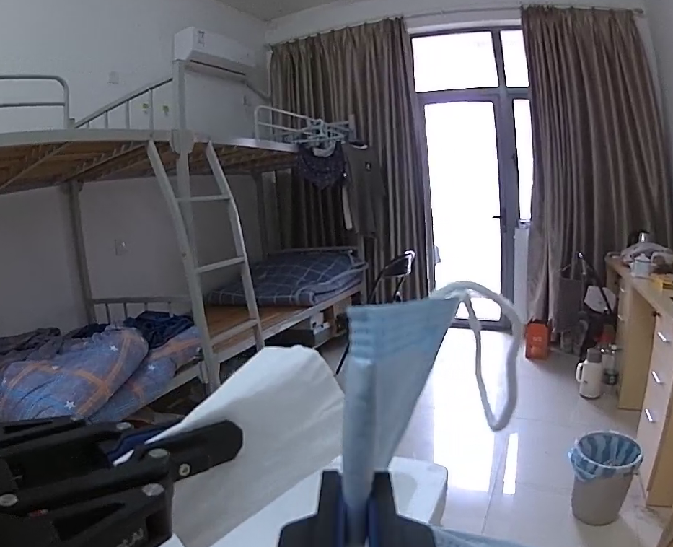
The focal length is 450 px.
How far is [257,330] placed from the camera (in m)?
2.07

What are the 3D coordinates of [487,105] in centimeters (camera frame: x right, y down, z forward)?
(121.4, -144.9, 336.4)

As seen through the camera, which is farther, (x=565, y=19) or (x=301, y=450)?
(x=565, y=19)

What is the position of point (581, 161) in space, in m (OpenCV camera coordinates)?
(1.784, -0.929, 2.894)

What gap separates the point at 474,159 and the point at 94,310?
3.02 metres

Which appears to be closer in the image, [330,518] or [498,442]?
[330,518]

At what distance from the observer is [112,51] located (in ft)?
8.17

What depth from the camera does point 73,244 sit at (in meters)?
2.32

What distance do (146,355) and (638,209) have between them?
131.14 inches

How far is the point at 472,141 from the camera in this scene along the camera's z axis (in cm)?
346.5

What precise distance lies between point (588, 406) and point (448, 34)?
3.15 m

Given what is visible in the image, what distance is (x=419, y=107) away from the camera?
140.49 inches

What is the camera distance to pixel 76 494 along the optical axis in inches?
4.42

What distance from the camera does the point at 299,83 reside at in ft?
12.69

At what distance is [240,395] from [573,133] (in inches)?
135.81

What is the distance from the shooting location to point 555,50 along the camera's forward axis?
2.87m

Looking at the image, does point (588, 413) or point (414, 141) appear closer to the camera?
point (588, 413)

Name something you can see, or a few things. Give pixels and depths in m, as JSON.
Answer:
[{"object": "tissue", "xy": [275, 426], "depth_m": 0.203}, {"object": "light blue face mask", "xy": [386, 376], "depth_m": 0.103}]
